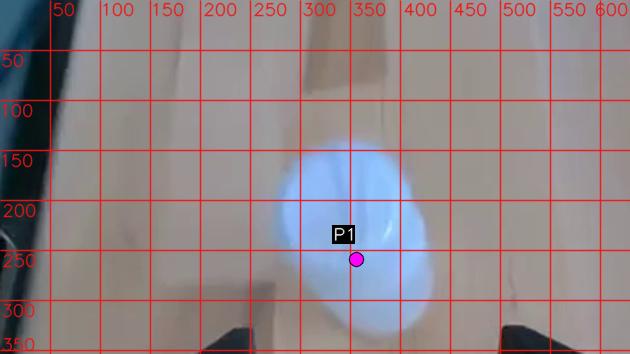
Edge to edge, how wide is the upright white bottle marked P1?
3.0cm
